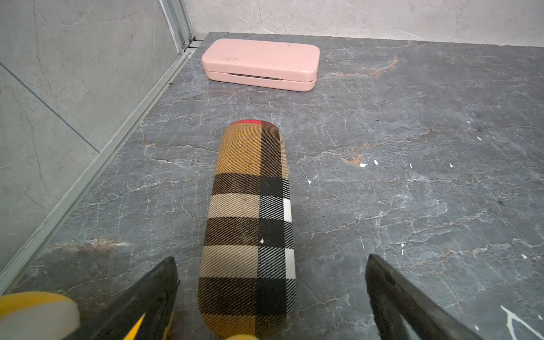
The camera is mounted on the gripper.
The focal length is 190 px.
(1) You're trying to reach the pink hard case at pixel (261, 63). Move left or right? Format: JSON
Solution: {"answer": "left"}
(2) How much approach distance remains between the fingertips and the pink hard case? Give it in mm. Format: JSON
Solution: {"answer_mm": 215}
